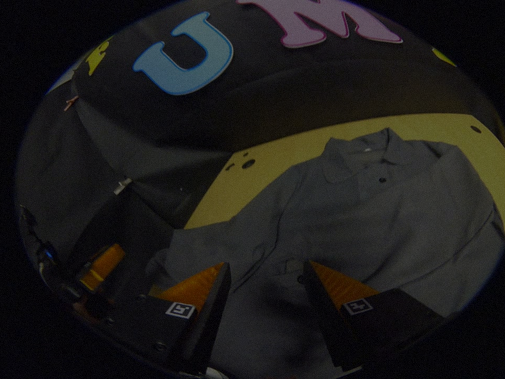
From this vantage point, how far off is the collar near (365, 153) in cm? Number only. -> 31.6
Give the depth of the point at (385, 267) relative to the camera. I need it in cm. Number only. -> 13.8
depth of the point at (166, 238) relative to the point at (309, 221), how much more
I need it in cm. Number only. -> 46.7
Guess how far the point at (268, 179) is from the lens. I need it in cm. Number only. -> 44.0
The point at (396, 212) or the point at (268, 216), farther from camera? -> point at (268, 216)
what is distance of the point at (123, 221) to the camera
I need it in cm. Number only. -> 57.2
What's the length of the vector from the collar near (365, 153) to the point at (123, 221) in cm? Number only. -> 90.3
